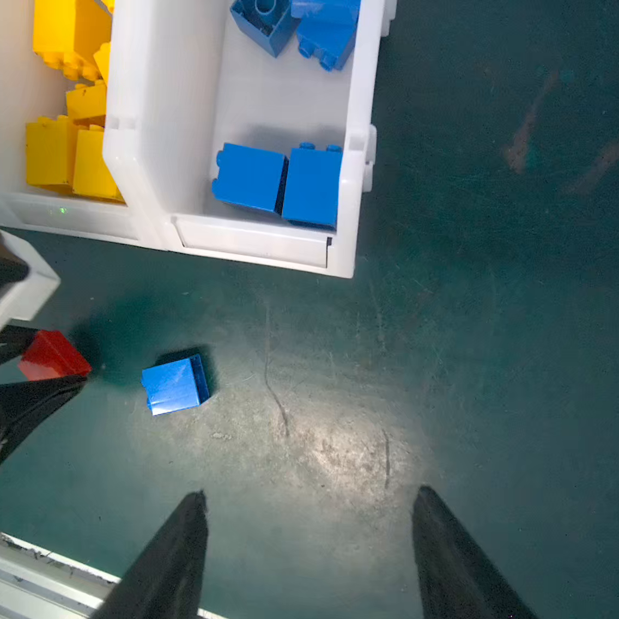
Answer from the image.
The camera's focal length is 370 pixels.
> Which direction should the red plastic brick @ [50, 359] be nudged, right or left, to bring it sideways toward the blue plastic brick @ [174, 382] in the picture?
right
> Would panning the wrist camera slightly left bring the red plastic brick @ [50, 359] nearer the image centre?
yes
